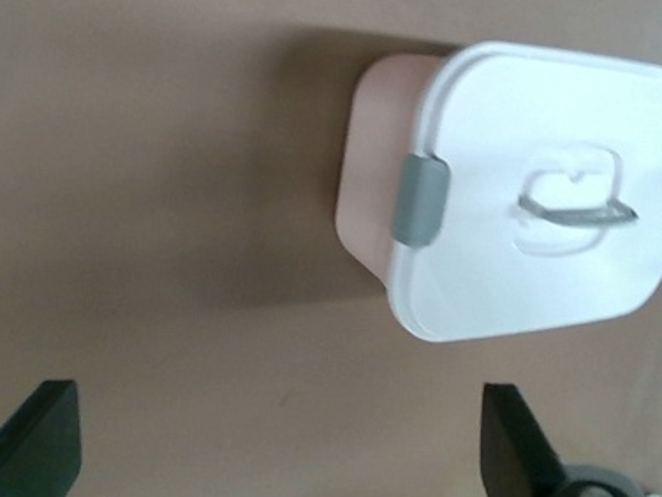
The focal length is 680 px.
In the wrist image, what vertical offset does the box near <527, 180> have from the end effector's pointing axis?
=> 0.6 inches up.
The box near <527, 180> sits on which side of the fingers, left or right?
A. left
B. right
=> B
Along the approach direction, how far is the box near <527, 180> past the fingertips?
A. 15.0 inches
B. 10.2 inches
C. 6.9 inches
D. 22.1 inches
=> A
